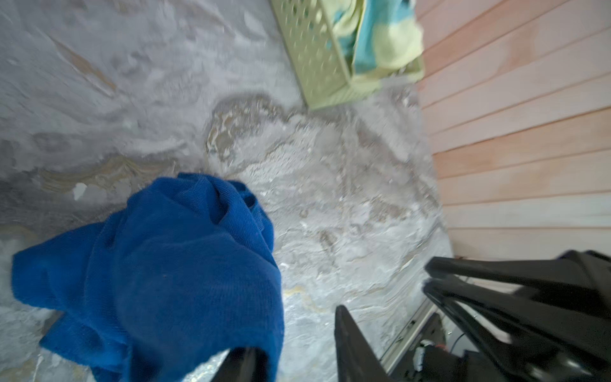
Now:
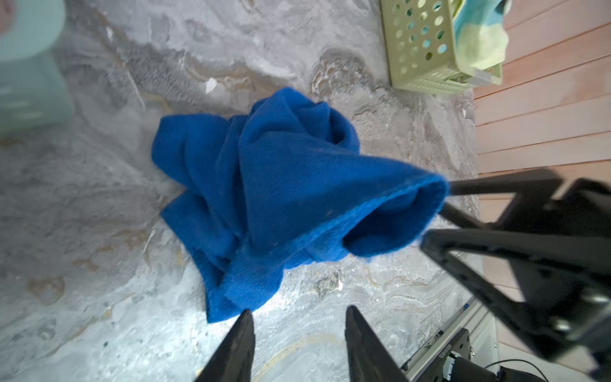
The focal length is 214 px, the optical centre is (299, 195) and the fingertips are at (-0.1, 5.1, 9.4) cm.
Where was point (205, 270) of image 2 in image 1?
[103, 379]
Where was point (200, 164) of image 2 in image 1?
[69, 287]
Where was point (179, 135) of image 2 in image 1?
[37, 266]
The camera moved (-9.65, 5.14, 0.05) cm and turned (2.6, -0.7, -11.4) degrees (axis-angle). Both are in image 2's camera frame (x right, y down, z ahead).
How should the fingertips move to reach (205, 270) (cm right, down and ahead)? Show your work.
In image 1: (103, 379)
Lens distortion: small
Without the rotation = (103, 379) rotated by (-2.6, 0.7, 11.4) degrees = (67, 350)
Disparity in x = 67 − 205 = -138 px
Pixels from centre = 67 − 299 = -232 px
Depth = (focal length × move right − pixels from centre × move ahead) ÷ disparity = (214 × (-9.65) − (-232) × 0.05) ÷ (-138) = (-2065.1 − (-11.6)) ÷ (-138) = -2053.5 ÷ (-138) = 14.9 cm
Right of the camera ≈ -6.5 cm
Down from the camera ≈ 4.8 cm
Offset = (right, down, depth) − fingertips = (-6.5, 4.8, 14.9) − (-0.1, 5.1, 9.4) = (-6.4, -0.3, 5.5) cm
Is that point where the fingertips would close? no
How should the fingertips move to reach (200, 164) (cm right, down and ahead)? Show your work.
In image 1: (69, 287)
Lens distortion: small
Without the rotation = (69, 287) rotated by (-2.6, 0.7, 11.4) degrees = (56, 250)
Disparity in x = 56 − 200 = -144 px
Pixels from centre = 56 − 299 = -243 px
Depth = (focal length × move right − pixels from centre × move ahead) ÷ disparity = (214 × (-9.65) − (-243) × 0.05) ÷ (-144) = (-2065.1 − (-12.15)) ÷ (-144) = -2052.95 ÷ (-144) = 14.3 cm
Right of the camera = (x − centre x) × depth ÷ focal length = (200 − 299) × 14.3 ÷ 214 = -6.6 cm
Down from the camera = (y − centre y) × depth ÷ focal length = (164 − 195) × 14.3 ÷ 214 = -2.1 cm
Offset = (right, down, depth) − fingertips = (-6.6, -2.1, 14.3) − (-0.1, 5.1, 9.4) = (-6.5, -7.2, 4.9) cm
Is that point where the fingertips would close? no
